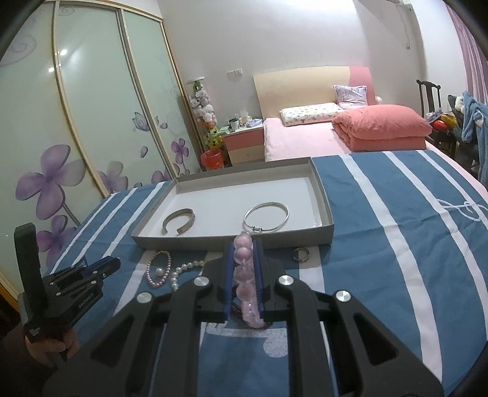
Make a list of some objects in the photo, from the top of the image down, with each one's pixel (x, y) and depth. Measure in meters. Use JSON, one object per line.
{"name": "pillow", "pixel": [346, 95], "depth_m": 1.657}
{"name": "pillow", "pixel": [323, 112], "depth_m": 1.581}
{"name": "pillow", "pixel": [383, 122], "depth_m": 0.865}
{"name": "nightstand", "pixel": [245, 144], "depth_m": 2.025}
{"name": "red bucket", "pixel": [212, 159], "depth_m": 2.048}
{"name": "gray white tray", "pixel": [220, 200], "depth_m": 0.376}
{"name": "silver ring", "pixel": [189, 212], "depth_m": 0.359}
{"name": "silver ring", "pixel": [296, 255], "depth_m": 0.225}
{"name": "pearl bracelet", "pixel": [174, 276], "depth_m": 0.236}

